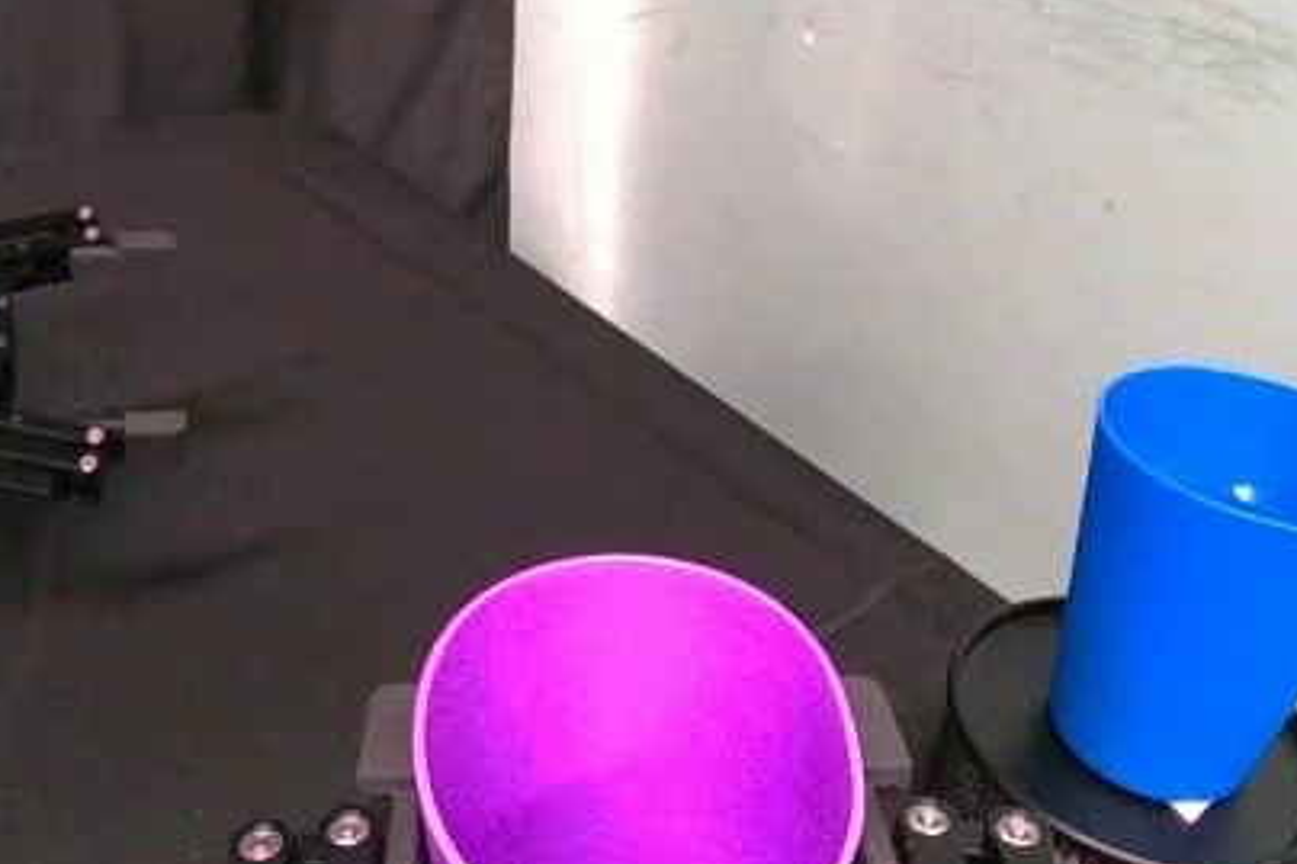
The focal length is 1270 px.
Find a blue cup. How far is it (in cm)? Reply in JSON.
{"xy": [1211, 611], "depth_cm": 24.6}
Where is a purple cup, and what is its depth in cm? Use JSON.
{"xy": [640, 772], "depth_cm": 17.1}
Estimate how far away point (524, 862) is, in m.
0.173
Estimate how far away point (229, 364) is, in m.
0.598
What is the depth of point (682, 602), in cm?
16.4
